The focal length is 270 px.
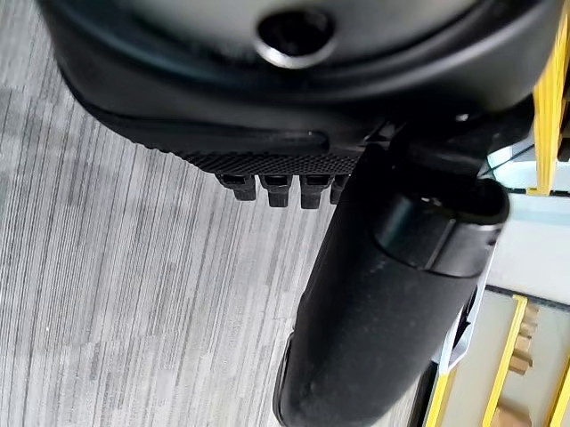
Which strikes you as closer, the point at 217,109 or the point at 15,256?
the point at 217,109

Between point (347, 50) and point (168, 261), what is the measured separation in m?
0.674

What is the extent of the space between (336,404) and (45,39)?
0.622 m

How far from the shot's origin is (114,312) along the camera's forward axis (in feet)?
1.866

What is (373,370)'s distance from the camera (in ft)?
0.274

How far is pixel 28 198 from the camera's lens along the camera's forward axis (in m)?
0.439

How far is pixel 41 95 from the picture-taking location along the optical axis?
0.422m

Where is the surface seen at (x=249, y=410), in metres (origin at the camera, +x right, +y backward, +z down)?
(-0.176, -0.953, 0.657)

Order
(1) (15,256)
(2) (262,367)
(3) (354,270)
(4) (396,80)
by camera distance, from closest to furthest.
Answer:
(4) (396,80)
(3) (354,270)
(1) (15,256)
(2) (262,367)

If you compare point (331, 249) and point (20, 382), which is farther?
point (20, 382)

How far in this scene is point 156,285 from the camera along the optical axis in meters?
0.622

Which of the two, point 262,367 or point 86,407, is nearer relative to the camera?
point 86,407

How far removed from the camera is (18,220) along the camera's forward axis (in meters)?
0.435

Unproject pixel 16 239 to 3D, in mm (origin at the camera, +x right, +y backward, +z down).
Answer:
(-467, -438, 25)

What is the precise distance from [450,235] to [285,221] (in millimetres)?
831

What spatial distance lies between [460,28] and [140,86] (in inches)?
2.23

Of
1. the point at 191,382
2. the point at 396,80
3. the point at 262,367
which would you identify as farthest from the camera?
the point at 262,367

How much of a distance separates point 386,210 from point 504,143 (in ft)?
0.100

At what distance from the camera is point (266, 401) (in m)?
1.016

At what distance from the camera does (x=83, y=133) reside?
0.473 meters

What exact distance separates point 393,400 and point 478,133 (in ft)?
0.277

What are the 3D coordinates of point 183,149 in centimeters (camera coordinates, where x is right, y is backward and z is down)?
(-3.2, -7.3, -2.0)

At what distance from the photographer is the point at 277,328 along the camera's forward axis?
974 mm
